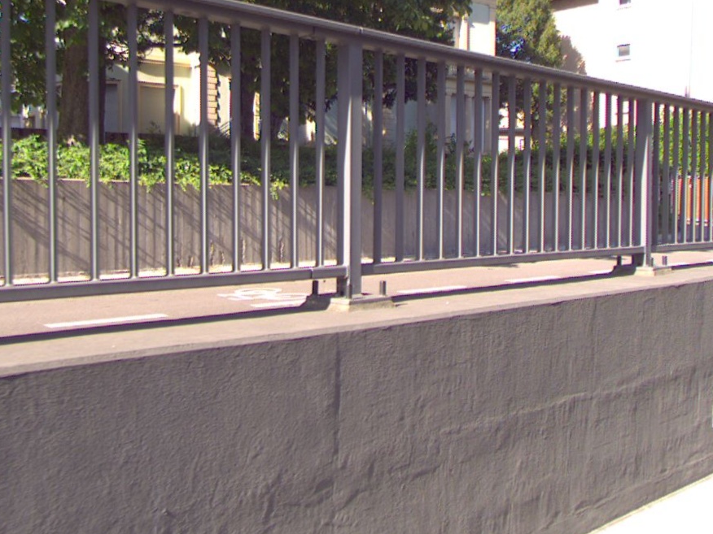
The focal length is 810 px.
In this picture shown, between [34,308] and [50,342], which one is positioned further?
[34,308]

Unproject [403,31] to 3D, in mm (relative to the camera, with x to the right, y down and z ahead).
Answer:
(175, -877, 3111)

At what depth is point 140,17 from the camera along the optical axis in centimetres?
234

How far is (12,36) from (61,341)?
135 inches

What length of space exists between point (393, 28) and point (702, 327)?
250 cm

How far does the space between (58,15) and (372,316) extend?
4.78 meters

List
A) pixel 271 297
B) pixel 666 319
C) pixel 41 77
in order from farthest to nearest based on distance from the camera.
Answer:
pixel 41 77, pixel 271 297, pixel 666 319

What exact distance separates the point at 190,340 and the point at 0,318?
166 centimetres

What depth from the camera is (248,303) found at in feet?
23.6

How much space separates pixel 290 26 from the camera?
2.81 meters

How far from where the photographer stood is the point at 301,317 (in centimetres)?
651

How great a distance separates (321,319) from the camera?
252 inches

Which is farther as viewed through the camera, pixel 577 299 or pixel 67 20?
pixel 577 299

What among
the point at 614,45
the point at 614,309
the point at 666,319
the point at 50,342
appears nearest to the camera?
the point at 614,309

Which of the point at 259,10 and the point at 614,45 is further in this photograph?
the point at 614,45

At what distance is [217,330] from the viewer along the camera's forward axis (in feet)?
18.7

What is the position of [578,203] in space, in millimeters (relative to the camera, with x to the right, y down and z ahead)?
(1100, -311, 4179)

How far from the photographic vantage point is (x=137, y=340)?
5313 mm

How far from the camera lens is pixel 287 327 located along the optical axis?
235 inches

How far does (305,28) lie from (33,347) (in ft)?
10.3

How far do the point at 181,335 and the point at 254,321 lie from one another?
79 cm

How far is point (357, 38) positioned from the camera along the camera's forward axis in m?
2.98

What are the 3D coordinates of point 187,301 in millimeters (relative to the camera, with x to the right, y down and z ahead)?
(-1509, 289, 7061)
